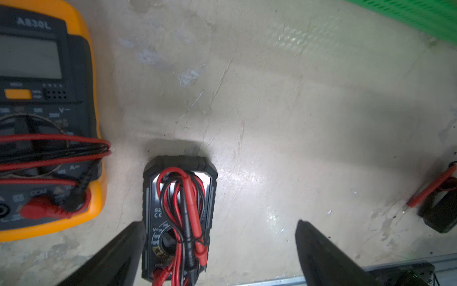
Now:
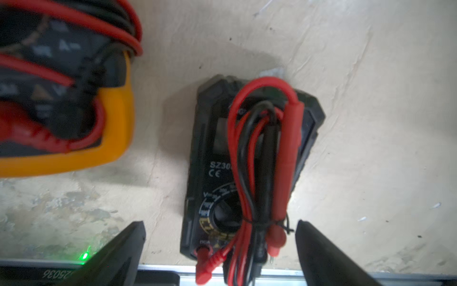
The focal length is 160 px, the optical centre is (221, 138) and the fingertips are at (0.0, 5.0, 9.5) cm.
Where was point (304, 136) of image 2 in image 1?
[208, 186]
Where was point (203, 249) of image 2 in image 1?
[157, 271]
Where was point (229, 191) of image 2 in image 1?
[169, 225]
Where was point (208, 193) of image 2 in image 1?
[156, 229]
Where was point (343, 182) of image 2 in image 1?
[258, 206]
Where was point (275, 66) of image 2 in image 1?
[193, 144]
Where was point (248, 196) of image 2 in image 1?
[175, 226]
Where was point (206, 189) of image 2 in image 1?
[154, 226]
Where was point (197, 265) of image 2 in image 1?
[153, 282]
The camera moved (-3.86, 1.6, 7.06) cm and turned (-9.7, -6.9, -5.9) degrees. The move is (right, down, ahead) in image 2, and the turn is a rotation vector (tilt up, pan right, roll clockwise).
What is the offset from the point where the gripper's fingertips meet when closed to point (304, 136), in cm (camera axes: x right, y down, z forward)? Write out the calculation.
In image 1: (208, 186)
Lens distortion: small
Corrected for the turn = (208, 186) rotated by (9.7, 6.9, 5.9) degrees = (224, 157)
Shift in x = 224 − 304 = -80 px
Pixels from centre = 224 − 221 = 3 px
Depth = (focal length × move right − pixels from centre × move ahead) / shift = (160 × (-3.86) − 3 × 7.06) / (-80) = (-617.6 − 21.18) / (-80) = -638.78 / (-80) = 8.0 cm
Right of the camera = (x − centre x) × depth / focal length = (304 − 221) × 8.0 / 160 = 4.2 cm
Down from the camera = (y − centre y) × depth / focal length = (136 − 138) × 8.0 / 160 = -0.1 cm
Offset = (right, down, depth) − fingertips = (4.2, -0.1, 8.0) − (0.0, 5.0, 9.5) = (4.2, -5.1, -1.5) cm
Would closing now pinch that exact spot? no
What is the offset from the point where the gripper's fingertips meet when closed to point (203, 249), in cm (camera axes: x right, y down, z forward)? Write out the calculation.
In image 1: (157, 271)
Lens distortion: small
Corrected for the turn = (157, 271) rotated by (9.7, 6.9, 5.9) degrees = (174, 221)
Shift in x = 174 − 203 = -29 px
Pixels from centre = 174 − 221 = -47 px
Depth = (focal length × move right − pixels from centre × move ahead) / shift = (160 × (-3.86) − (-47) × 7.06) / (-29) = (-617.6 − (-331.82)) / (-29) = -285.78 / (-29) = 9.9 cm
Right of the camera ≈ -1.1 cm
Down from the camera ≈ 6.4 cm
Offset = (right, down, depth) − fingertips = (-1.1, 6.4, 9.9) − (0.0, 5.0, 9.5) = (-1.1, 1.4, 0.4) cm
Would closing now pinch that exact spot? maybe
